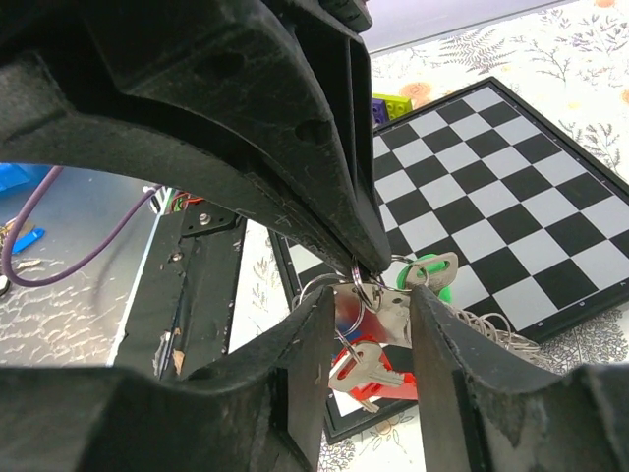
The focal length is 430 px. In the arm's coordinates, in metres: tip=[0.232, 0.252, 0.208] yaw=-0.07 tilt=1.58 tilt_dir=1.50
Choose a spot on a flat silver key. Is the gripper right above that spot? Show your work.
Flat silver key: at (367, 367)
Going straight down, the gripper lands at: (371, 292)
Offset right in the picture ~ -0.012 m
Offset up in the picture ~ -0.009 m
Picture right, in the arm's axes = (cos(yaw), sin(yaw)) = (cos(-0.07), sin(-0.07)) = (0.998, -0.070)
Picture up, in the arm's axes = (-sin(yaw), cos(yaw)) = (0.070, 0.998)
Move = offset right * picture right + offset up * picture up = -0.012 * (0.998, -0.070) + (-0.009) * (0.070, 0.998) = (-0.013, -0.008) m
Target = tip + move = (0.232, 0.252) + (-0.013, -0.008) = (0.219, 0.244) m
Distance to move = sqrt((-0.013)**2 + (-0.008)**2) = 0.015 m
Lined up (within 0.02 m)? 0.015 < 0.02, so yes
